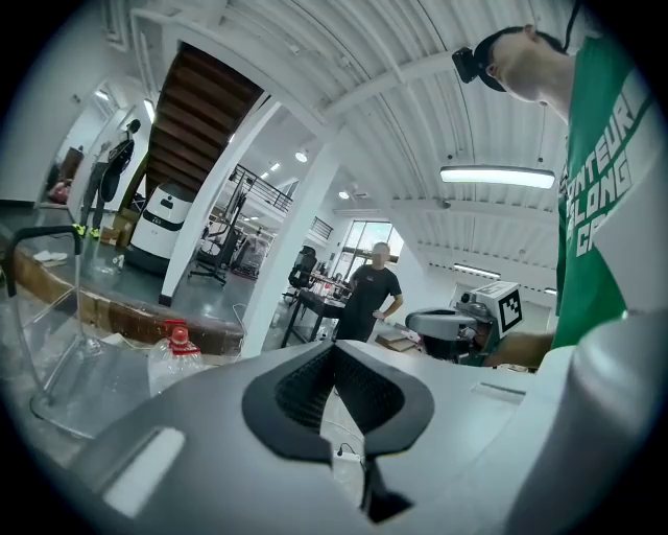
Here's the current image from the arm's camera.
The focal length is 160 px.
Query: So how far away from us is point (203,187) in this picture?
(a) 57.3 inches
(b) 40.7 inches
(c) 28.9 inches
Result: (b)
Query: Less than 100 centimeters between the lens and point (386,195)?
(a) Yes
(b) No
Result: (b)
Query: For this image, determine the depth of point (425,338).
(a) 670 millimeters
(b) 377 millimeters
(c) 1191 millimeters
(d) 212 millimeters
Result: (d)
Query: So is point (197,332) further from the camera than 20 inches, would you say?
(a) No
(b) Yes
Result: (b)
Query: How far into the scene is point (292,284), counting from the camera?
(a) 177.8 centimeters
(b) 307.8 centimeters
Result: (b)
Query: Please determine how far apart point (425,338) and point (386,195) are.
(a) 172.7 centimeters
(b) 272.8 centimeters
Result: (b)
